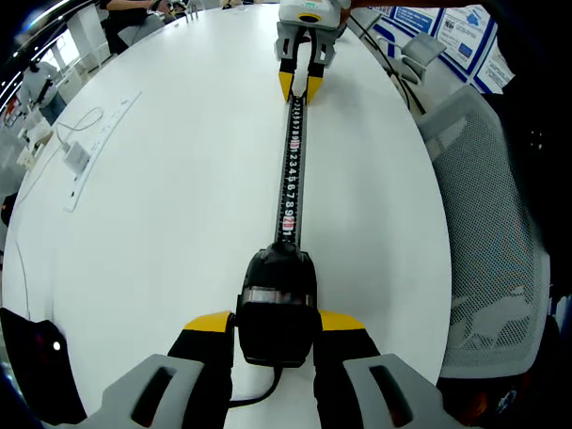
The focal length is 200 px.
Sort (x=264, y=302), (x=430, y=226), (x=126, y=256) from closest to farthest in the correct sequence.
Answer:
(x=264, y=302), (x=126, y=256), (x=430, y=226)

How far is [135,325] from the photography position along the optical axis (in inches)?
5.83

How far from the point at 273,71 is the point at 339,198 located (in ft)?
1.015

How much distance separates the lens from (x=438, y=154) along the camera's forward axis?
1.031ft

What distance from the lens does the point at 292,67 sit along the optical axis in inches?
9.12

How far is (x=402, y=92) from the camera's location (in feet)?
5.637

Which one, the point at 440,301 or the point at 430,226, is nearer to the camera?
the point at 440,301

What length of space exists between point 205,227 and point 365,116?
0.298 meters

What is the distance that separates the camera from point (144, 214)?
198mm

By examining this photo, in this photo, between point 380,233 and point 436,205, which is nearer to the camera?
point 380,233

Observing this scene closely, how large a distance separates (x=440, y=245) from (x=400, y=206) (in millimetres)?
86

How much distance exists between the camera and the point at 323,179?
23.0cm

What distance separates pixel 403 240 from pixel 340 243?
3.36 inches

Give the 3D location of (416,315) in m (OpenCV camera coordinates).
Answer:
(0.156, 0.118, 0.176)

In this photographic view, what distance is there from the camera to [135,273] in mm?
171

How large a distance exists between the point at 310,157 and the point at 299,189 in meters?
0.055

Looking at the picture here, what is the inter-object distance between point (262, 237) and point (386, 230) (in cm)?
14.3

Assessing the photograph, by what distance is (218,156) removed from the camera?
23.4 centimetres

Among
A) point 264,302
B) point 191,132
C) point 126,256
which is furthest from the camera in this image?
point 191,132

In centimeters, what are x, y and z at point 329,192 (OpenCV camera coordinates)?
(5.0, -2.6, 22.4)

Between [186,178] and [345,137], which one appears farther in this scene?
[345,137]

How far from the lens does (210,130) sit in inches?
9.93

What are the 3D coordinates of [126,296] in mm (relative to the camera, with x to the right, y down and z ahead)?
(-183, 94, 159)
